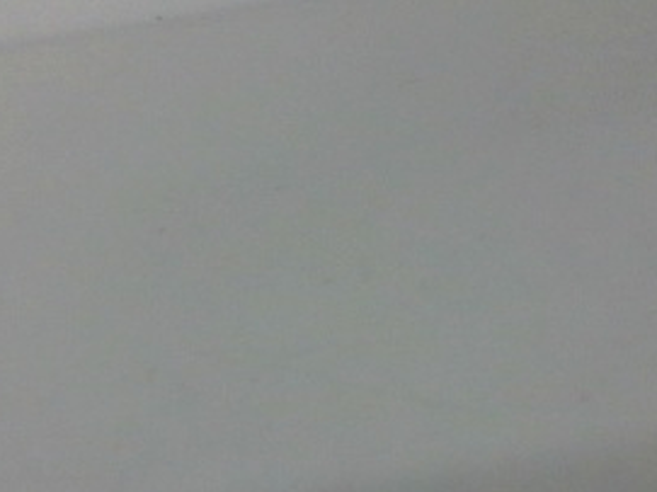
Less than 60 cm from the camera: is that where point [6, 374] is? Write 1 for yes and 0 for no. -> 1
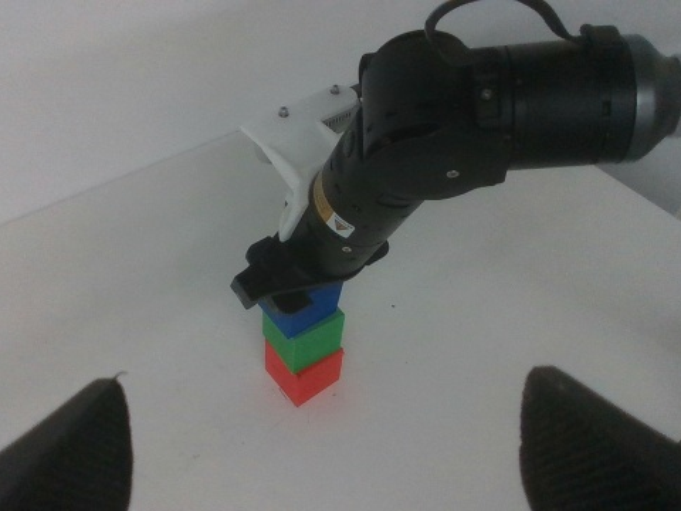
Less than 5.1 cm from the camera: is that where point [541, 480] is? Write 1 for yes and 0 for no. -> 0
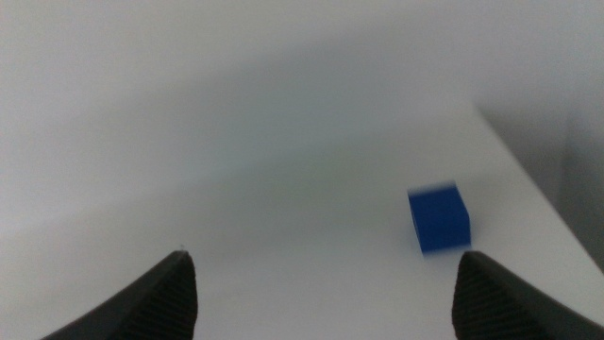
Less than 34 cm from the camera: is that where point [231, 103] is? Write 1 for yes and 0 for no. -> 0
